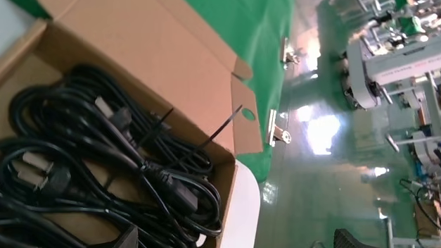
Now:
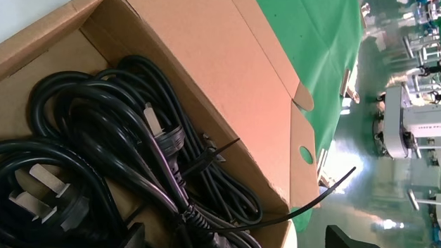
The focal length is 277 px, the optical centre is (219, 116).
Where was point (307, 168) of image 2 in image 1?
[250, 124]
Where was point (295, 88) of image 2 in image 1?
[233, 63]
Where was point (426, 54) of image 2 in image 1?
[379, 5]
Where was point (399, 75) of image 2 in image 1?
[357, 30]
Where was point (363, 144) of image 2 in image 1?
[335, 102]
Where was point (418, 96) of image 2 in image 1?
[378, 47]
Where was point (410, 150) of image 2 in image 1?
[378, 98]
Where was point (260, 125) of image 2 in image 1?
[198, 97]
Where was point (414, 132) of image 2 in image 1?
[379, 81]
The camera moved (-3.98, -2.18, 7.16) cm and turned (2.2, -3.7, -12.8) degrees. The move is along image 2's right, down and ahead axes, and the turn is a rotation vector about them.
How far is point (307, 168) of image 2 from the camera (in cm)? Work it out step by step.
Same point in image 1: (250, 124)
Lens distortion: small
Without the rotation = (250, 124) rotated by (-2.2, 3.7, 12.8) degrees = (264, 143)
Parallax in x = 264 - 307 = -43 px
Pixels from centre = 264 - 219 = 45 px
Depth = (focal length * move right - pixels from centre * move ahead) / parallax = (277 * (-3.98) - 45 * 7.16) / (-43) = (-1102.46 - 322.2) / (-43) = -1424.66 / (-43) = 33.1 cm
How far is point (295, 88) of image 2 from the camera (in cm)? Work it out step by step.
Same point in image 1: (233, 63)
Lens distortion: small
Without the rotation = (233, 63) rotated by (-2.2, 3.7, 12.8) degrees = (261, 80)
Parallax in x = 261 - 295 = -34 px
Pixels from centre = 261 - 219 = 42 px
Depth = (focal length * move right - pixels from centre * move ahead) / parallax = (277 * (-3.98) - 42 * 7.16) / (-34) = (-1102.46 - 300.72) / (-34) = -1403.18 / (-34) = 41.3 cm
